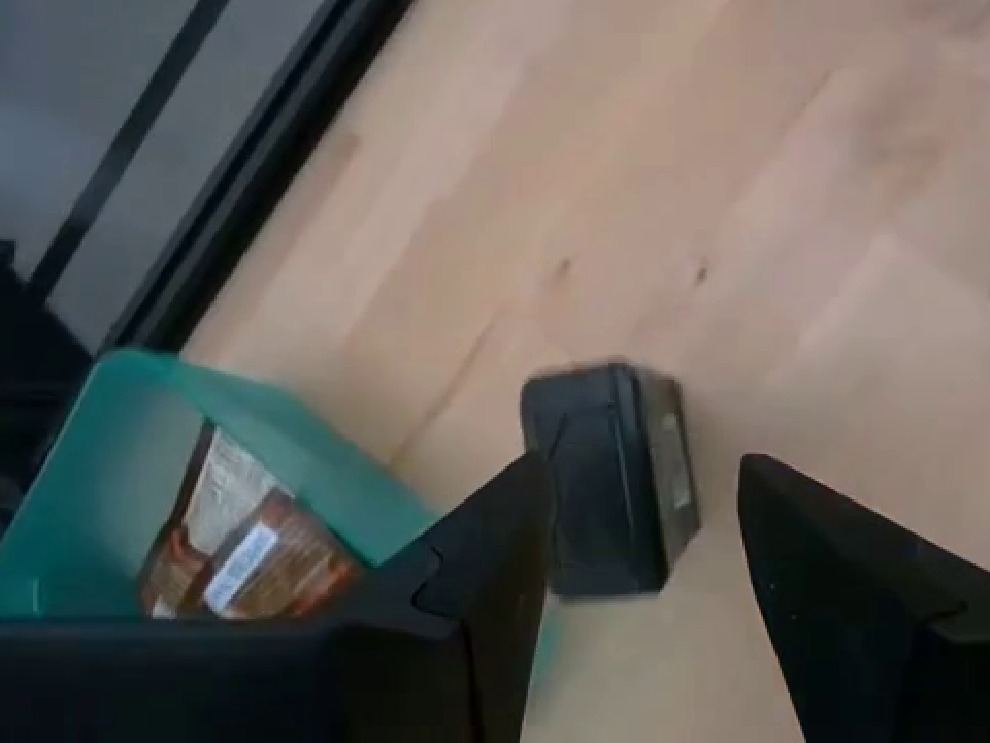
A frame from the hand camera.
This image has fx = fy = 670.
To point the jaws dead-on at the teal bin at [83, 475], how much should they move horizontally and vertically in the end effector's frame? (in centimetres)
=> Move the gripper 18.9 cm left and 5.9 cm down.
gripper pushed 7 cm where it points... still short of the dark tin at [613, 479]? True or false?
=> False.
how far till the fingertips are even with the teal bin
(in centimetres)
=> The teal bin is 11.4 cm ahead.
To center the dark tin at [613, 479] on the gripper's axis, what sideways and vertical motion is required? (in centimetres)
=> You'd move 0.3 cm left and 2.1 cm down.
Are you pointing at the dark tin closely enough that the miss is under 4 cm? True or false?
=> True.
